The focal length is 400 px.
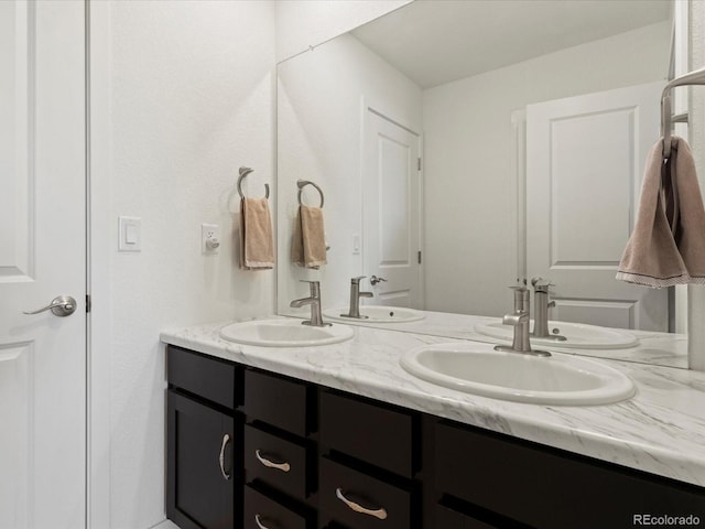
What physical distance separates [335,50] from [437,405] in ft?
5.13

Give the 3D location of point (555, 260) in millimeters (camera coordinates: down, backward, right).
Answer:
(-11, -1172, 603)

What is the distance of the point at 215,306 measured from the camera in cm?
164

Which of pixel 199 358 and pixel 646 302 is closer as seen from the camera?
pixel 646 302

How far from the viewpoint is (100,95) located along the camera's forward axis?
129 centimetres

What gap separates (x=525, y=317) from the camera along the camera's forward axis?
103cm

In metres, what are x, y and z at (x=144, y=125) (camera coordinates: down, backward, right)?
(-0.50, -1.41, -0.74)

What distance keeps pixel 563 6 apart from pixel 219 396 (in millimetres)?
1552

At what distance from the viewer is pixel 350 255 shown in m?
1.66

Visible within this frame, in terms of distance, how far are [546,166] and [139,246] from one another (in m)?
1.37

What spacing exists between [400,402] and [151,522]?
1.21 m

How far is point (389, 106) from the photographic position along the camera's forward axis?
1.51 metres

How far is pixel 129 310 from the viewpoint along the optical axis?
1373mm

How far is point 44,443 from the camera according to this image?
3.91ft

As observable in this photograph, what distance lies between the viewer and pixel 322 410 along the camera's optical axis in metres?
0.95

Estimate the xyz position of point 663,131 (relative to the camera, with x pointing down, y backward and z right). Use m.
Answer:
(-0.29, -0.86, 0.68)

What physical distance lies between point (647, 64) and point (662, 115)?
261 mm

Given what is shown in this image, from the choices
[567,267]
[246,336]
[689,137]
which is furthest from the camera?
[246,336]

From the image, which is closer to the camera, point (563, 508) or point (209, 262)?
point (563, 508)

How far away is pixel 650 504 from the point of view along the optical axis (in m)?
0.56

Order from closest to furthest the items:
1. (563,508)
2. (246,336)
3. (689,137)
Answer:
(563,508), (689,137), (246,336)

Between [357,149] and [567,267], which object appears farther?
[357,149]

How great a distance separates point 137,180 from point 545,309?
1415 mm
